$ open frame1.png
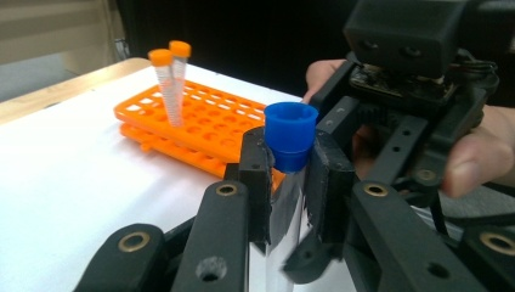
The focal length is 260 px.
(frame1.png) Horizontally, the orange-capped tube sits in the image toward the left.
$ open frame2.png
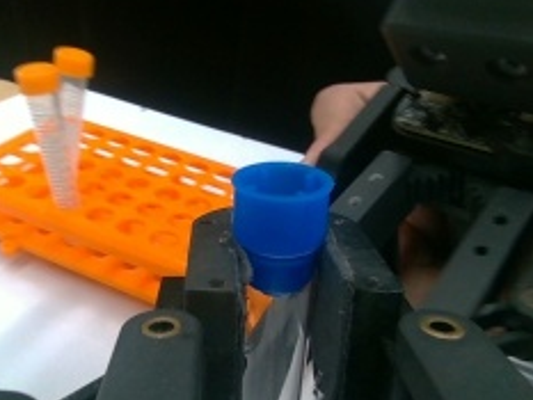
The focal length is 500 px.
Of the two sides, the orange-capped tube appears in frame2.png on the left.
